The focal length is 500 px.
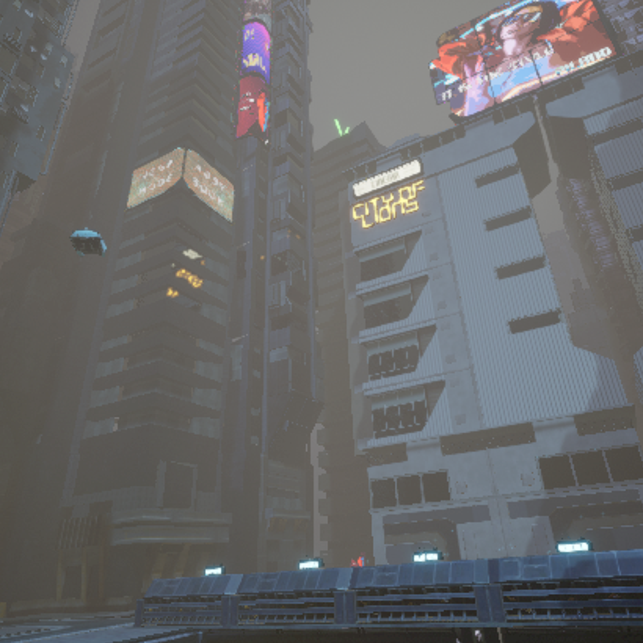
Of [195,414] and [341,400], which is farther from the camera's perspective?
[341,400]

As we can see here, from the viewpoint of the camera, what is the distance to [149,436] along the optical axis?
43.7m

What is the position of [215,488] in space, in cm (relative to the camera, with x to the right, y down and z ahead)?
(-973, 1541, 4908)

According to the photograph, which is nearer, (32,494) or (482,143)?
(32,494)

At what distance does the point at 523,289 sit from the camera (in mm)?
48357

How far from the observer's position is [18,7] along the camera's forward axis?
40625mm

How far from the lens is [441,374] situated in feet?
164

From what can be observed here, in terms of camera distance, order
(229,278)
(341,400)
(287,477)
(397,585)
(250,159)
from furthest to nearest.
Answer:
1. (341,400)
2. (250,159)
3. (229,278)
4. (287,477)
5. (397,585)

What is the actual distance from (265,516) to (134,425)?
14768mm

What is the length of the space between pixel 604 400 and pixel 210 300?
39.0m

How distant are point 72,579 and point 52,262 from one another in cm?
2976

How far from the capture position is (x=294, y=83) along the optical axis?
2901 inches

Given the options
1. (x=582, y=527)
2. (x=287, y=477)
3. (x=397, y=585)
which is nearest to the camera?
(x=397, y=585)

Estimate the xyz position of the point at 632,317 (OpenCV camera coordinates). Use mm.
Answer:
(43243, -708, 67219)

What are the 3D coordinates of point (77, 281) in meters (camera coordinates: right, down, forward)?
(-24.84, -4.35, 52.88)

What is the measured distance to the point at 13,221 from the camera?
75.3m

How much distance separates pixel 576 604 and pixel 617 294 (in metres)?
63.2

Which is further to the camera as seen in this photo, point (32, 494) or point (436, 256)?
point (436, 256)

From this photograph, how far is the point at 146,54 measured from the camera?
69493mm

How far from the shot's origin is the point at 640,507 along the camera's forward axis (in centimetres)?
3800

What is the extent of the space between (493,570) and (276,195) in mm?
53231

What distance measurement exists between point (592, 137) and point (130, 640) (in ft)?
184

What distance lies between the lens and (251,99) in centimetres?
7010
